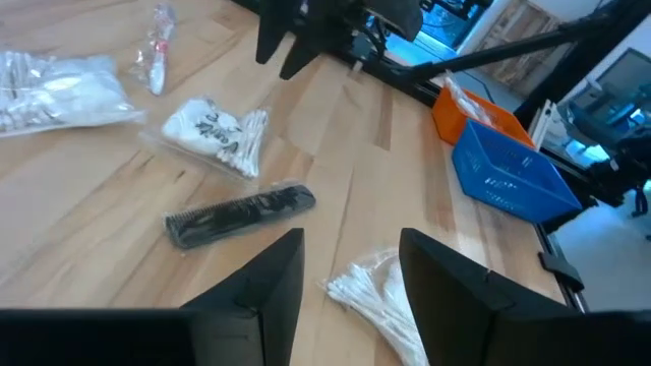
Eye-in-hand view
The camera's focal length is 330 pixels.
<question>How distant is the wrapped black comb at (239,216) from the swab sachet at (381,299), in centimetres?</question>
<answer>roughly 12.5 cm</answer>
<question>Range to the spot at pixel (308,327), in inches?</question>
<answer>8.6 in.</answer>
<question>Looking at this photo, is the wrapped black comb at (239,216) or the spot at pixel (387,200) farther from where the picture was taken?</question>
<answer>The spot at pixel (387,200) is further.</answer>
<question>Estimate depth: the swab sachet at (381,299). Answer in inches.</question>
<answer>That's 9.6 in.</answer>
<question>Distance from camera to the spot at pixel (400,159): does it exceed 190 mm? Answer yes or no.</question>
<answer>yes</answer>
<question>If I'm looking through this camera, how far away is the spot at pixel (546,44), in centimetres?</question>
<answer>About 50.7 cm.</answer>
